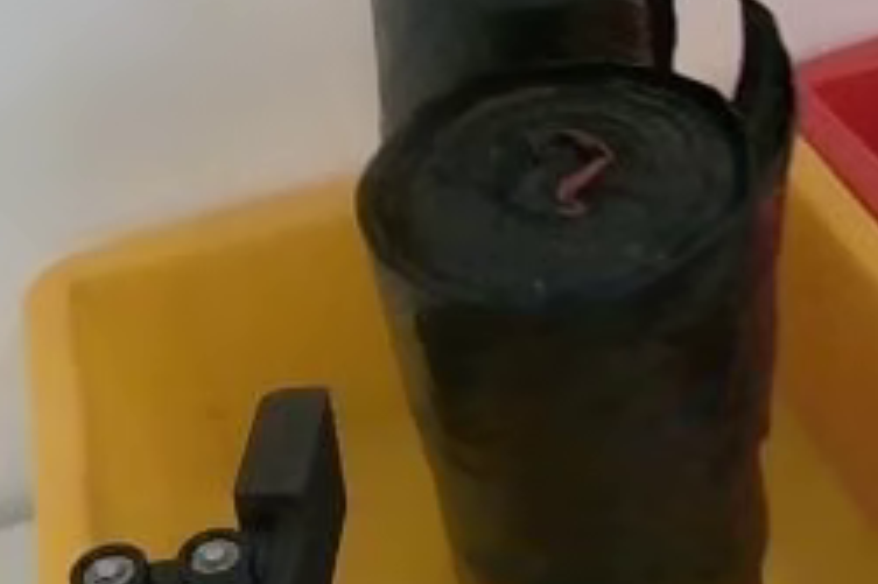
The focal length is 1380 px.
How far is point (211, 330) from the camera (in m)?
0.322
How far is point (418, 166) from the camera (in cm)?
15.9
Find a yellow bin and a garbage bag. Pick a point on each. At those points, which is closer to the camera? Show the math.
Yellow bin: pixel (145, 379), depth ~ 31.8 cm
Garbage bag: pixel (578, 417), depth ~ 15.0 cm
Comparison: 15.0 < 31.8
Answer: garbage bag
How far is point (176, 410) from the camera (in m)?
0.324
